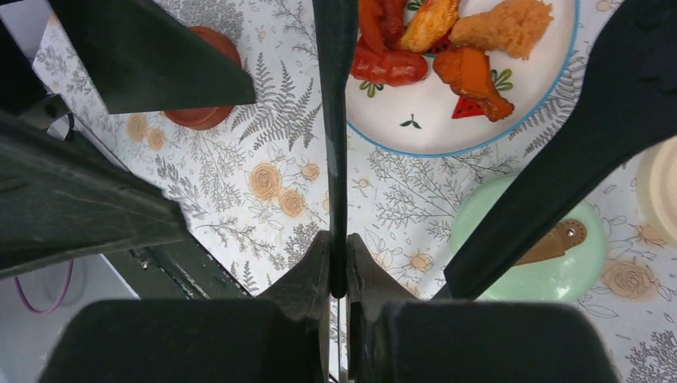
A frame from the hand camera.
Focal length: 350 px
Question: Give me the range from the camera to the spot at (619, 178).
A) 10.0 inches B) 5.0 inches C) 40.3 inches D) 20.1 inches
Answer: A

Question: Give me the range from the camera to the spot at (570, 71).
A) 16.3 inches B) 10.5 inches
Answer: B

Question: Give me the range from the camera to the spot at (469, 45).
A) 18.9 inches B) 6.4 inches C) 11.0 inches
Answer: C

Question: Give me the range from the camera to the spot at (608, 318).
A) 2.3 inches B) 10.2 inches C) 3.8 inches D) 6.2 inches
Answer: B

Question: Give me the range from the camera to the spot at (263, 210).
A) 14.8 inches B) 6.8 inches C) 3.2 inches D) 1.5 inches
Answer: A

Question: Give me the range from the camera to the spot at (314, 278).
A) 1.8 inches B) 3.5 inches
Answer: B

